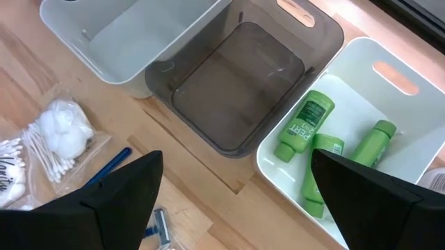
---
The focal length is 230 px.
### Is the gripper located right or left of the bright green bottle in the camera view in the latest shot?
left

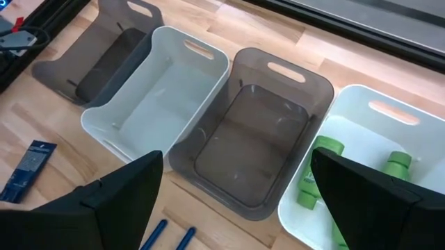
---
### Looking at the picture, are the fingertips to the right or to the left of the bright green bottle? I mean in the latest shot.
left

